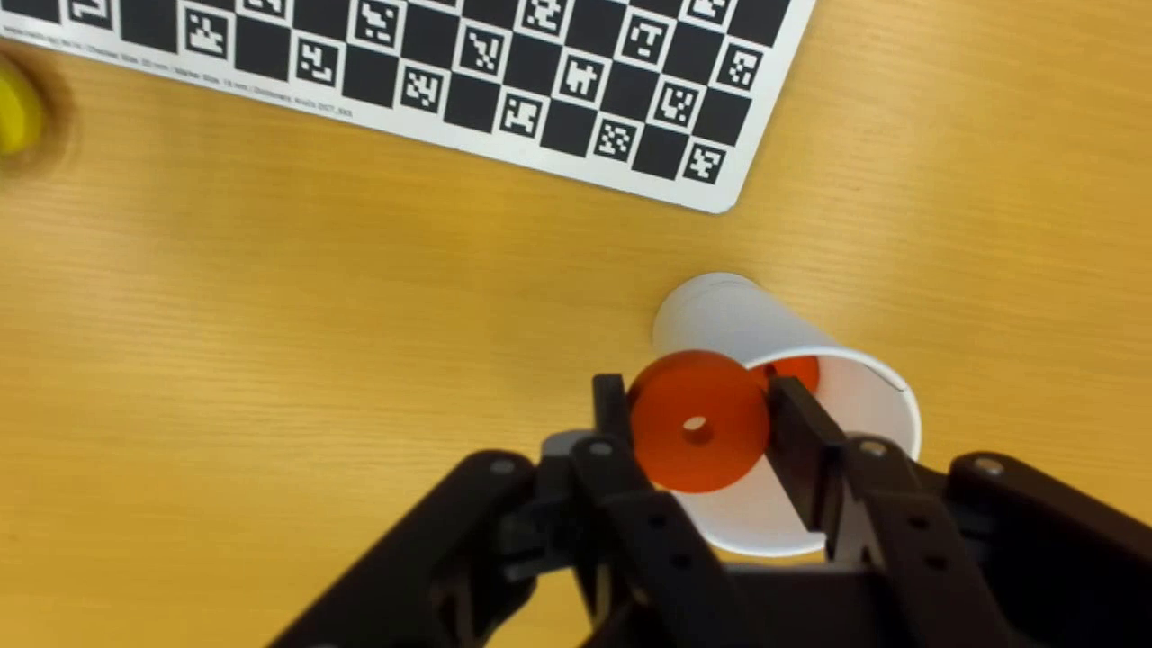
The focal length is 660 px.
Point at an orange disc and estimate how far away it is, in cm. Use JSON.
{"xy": [699, 387], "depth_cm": 16.1}
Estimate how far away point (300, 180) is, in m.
0.280
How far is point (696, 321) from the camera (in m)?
0.267
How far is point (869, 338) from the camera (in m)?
0.336
